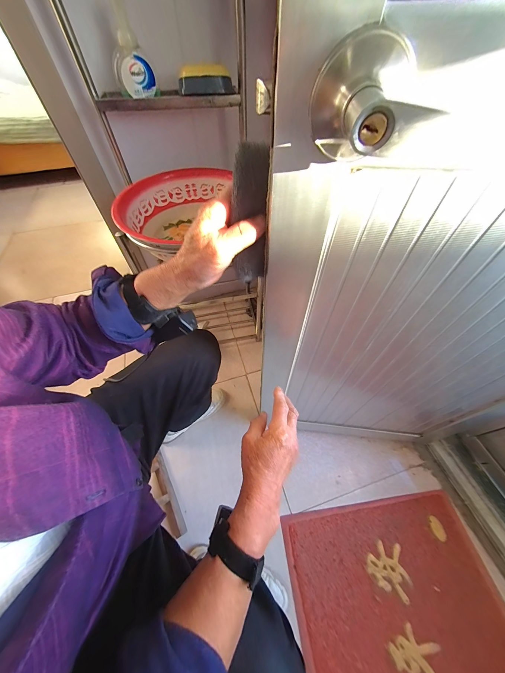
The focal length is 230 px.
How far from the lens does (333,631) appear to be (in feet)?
1.897

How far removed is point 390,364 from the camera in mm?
438

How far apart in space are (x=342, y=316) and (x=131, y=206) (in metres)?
0.665

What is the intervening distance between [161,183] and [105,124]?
0.172 meters

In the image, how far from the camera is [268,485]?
0.305 metres

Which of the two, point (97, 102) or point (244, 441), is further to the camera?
point (97, 102)

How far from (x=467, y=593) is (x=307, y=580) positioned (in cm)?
42.5

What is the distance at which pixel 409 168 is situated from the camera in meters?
0.190

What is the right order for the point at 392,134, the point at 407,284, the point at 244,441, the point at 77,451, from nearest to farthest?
the point at 392,134 < the point at 77,451 < the point at 407,284 < the point at 244,441

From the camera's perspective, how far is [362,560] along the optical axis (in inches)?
25.59

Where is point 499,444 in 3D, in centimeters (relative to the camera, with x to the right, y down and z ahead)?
(75.1, 32.7, 70.1)

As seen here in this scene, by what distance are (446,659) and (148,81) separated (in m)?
1.564

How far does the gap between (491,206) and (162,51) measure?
2.839 feet

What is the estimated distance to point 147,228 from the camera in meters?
0.698

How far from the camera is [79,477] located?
21.6cm

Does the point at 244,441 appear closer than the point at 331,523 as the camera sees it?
Yes

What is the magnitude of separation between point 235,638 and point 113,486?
21.2 centimetres

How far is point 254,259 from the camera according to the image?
0.297m

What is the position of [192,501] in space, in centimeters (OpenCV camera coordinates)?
(-19.8, 53.9, 75.6)

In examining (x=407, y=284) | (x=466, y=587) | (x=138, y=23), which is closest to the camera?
(x=407, y=284)

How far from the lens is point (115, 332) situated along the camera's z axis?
29.8 cm

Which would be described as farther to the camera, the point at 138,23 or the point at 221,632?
the point at 138,23

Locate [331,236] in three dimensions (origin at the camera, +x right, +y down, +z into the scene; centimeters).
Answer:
(8.5, -10.8, 24.8)
